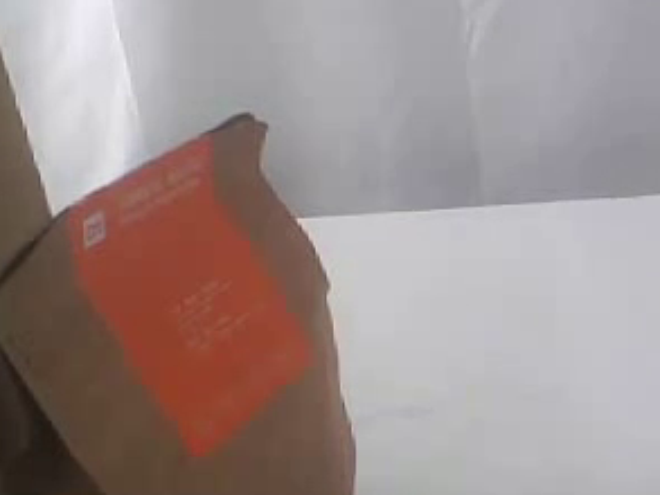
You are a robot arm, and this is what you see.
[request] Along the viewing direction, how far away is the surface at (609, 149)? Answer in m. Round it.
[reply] 0.82 meters
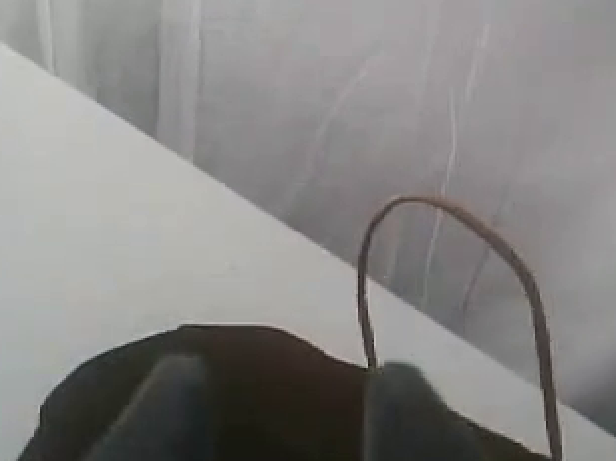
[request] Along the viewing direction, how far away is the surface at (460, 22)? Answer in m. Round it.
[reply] 0.78 meters
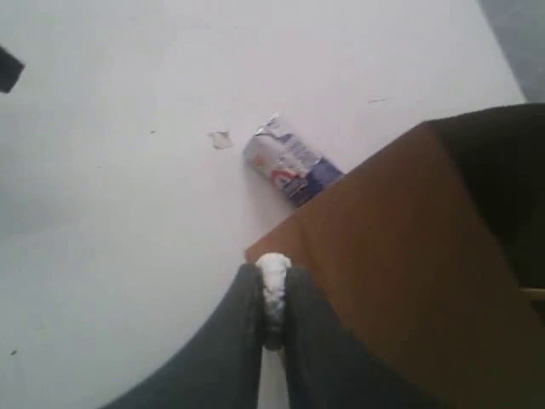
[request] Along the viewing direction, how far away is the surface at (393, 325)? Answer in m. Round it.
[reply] 0.21 meters
